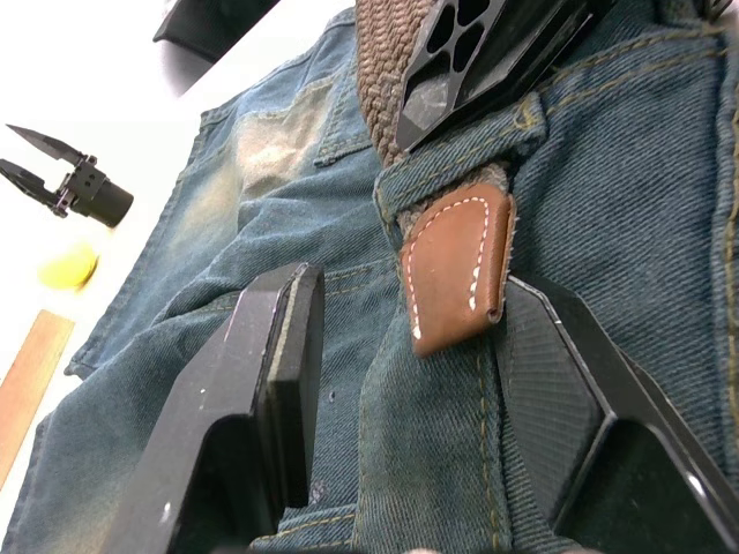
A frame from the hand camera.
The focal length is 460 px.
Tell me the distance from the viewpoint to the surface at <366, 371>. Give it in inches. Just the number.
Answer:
5.1
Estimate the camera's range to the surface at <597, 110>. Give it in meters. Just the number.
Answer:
0.095
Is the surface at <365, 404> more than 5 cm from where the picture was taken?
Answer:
Yes
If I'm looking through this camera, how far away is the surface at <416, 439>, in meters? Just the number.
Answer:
0.102
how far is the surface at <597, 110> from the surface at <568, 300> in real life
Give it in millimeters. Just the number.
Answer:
48
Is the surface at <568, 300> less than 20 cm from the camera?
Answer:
Yes
